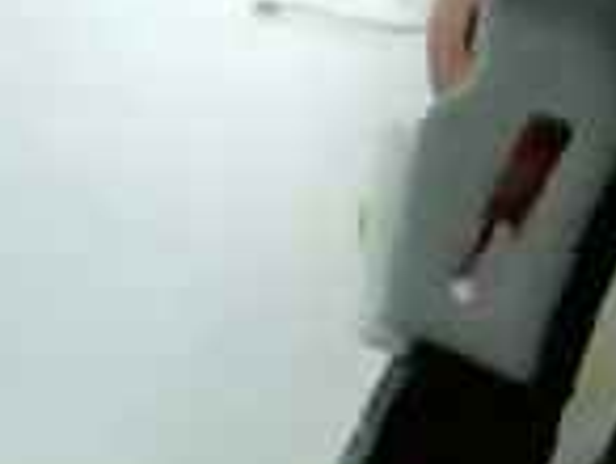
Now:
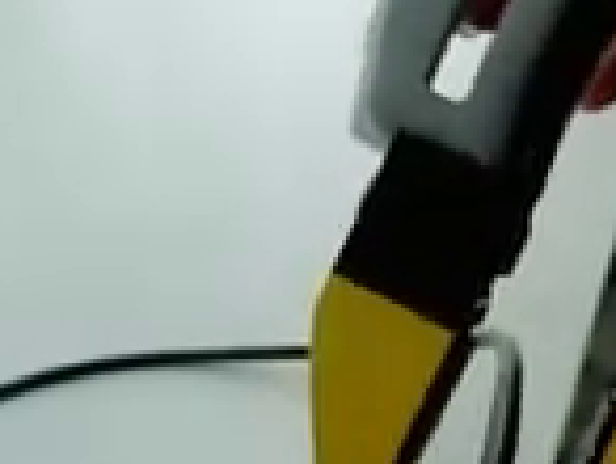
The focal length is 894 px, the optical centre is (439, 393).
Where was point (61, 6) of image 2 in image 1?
out of view
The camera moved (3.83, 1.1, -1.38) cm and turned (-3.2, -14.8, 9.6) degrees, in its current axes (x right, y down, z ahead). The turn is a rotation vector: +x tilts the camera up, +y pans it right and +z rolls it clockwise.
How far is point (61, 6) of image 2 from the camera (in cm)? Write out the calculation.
In image 1: out of view, so can't triangulate
Estimated depth: about 67.4 cm
